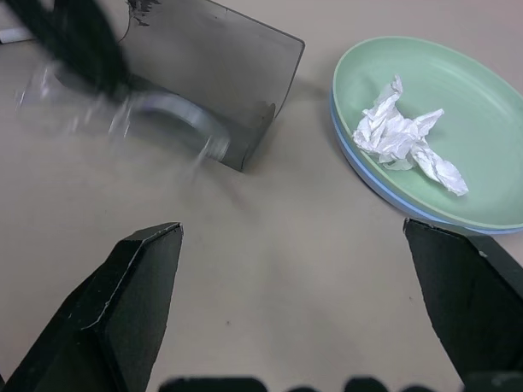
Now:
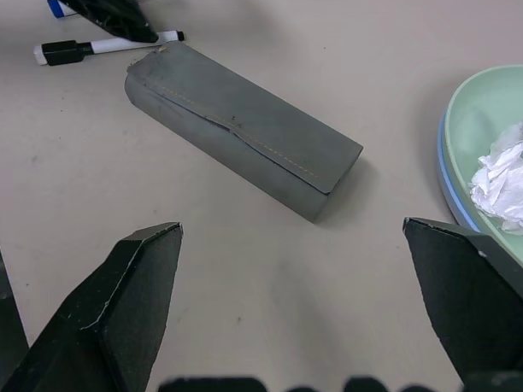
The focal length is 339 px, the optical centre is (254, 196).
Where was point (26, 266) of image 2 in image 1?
out of view
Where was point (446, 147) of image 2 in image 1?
[334, 103]
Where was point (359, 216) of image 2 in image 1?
[271, 170]
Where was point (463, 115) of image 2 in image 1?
[351, 79]
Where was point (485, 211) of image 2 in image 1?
[365, 149]
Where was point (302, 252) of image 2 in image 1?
[225, 204]
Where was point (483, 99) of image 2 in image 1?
[366, 65]
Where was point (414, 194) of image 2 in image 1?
[317, 147]
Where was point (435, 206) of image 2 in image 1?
[334, 155]
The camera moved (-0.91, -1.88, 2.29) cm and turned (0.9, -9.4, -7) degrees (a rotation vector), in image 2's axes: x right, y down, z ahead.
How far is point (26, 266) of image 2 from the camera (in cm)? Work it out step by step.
Same point in image 1: out of view, so can't triangulate
Depth ≈ 13.6 cm
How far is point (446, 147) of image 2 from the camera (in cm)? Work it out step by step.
Same point in image 1: (334, 103)
Lens distortion: small
With the camera's turn undone = (334, 103) rotated by (-0.9, 9.4, 7) degrees = (406, 118)
Parallax in x = 406 − 446 = -40 px
Pixels from centre = 406 − 254 = 152 px
Depth = (focal length × move right − pixels from centre × move ahead) / parallax = (339 × (-0.91) − 152 × 2.29) / (-40) = (-308.49 − 348.08) / (-40) = -656.57 / (-40) = 16.4 cm
